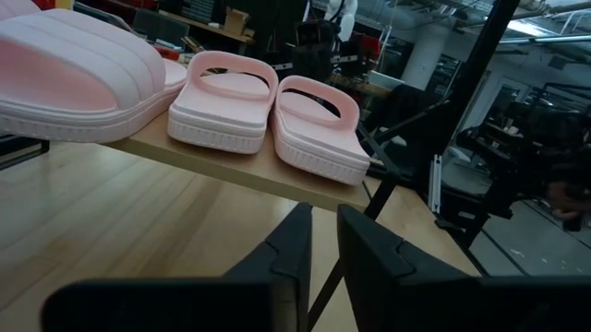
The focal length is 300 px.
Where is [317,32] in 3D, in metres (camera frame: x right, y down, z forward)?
(0.036, -0.253, 0.553)

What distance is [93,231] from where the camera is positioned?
31.4 centimetres

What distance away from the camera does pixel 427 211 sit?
2.208ft

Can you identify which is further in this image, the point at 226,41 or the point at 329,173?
the point at 226,41

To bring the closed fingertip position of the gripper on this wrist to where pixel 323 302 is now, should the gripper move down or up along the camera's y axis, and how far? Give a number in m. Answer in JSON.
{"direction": "down", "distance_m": 0.121}

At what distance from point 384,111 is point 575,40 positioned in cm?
393.6

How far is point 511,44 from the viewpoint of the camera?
14.108 ft

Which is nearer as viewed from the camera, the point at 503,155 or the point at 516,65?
the point at 503,155

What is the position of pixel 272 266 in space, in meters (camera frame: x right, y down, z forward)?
(-0.005, 0.020, 0.063)

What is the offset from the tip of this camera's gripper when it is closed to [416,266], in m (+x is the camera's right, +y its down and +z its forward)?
(0.015, 0.001, -0.048)

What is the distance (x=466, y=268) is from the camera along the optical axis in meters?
0.488

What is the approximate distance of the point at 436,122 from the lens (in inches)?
28.51

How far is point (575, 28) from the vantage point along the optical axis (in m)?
4.097

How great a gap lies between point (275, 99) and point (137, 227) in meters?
0.216

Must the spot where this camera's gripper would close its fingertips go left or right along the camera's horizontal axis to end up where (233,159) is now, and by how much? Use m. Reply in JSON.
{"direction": "left", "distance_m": 0.068}

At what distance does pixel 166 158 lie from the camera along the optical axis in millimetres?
254

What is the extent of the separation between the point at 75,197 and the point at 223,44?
448.7 centimetres

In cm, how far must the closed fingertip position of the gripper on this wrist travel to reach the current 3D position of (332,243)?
33.9

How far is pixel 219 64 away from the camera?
0.362 metres

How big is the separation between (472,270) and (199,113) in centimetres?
49.4

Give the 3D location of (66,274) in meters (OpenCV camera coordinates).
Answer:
(-0.203, 0.093, 0.260)

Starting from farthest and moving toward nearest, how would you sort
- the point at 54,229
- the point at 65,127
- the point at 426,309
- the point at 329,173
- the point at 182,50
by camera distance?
the point at 182,50, the point at 54,229, the point at 329,173, the point at 65,127, the point at 426,309

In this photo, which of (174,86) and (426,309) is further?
(174,86)

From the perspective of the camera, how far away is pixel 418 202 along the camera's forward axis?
2.342 ft

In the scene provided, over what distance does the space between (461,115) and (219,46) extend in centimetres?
430.0

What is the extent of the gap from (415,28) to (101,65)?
4.988m

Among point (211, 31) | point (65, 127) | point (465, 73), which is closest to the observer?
point (65, 127)
